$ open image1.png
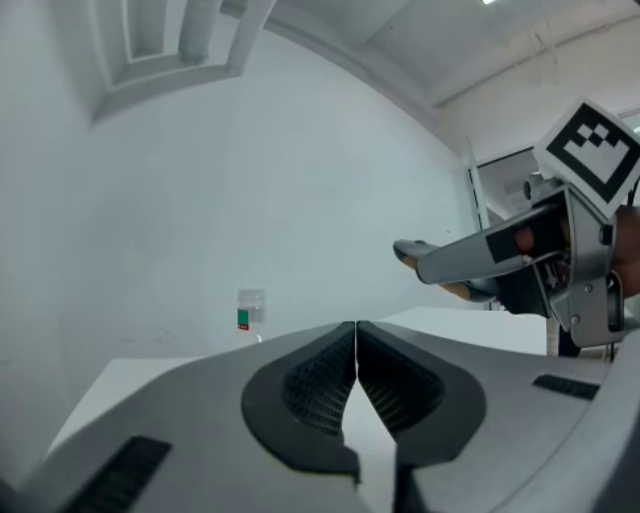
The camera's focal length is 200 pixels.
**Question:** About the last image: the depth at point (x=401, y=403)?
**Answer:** 7.4 centimetres

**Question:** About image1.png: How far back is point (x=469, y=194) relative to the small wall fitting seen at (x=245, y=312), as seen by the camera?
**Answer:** 179.4 centimetres

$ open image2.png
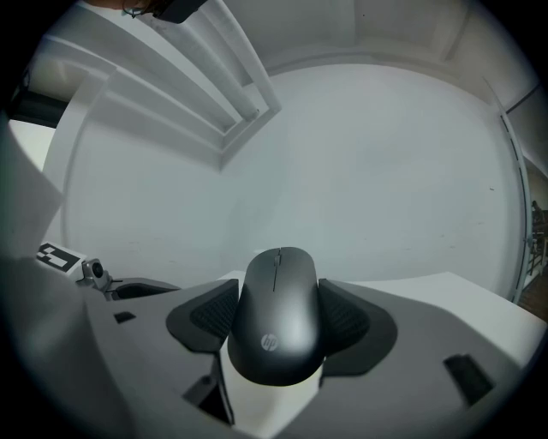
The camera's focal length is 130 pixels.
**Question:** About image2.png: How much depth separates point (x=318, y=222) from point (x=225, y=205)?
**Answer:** 25.4 centimetres

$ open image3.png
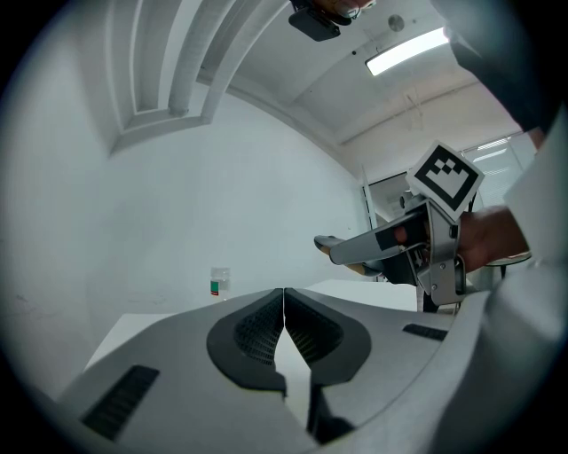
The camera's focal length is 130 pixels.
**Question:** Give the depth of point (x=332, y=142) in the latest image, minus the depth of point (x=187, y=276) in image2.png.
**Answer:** 180.2 centimetres

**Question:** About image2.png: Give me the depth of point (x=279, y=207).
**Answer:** 82.6 centimetres

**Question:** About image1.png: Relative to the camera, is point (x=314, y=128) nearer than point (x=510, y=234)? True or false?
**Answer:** false

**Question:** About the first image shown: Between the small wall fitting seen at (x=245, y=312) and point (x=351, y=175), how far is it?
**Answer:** 97.6 centimetres

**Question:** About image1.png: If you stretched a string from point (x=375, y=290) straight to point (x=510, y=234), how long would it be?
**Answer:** 99.9 centimetres

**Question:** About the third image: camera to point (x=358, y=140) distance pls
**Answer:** 257.3 centimetres

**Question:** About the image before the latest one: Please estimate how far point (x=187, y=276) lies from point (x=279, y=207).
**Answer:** 76.1 centimetres

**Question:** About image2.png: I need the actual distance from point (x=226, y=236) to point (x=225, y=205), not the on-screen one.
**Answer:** 24.6 centimetres

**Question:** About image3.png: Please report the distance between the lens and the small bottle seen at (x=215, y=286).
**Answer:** 23.1 centimetres

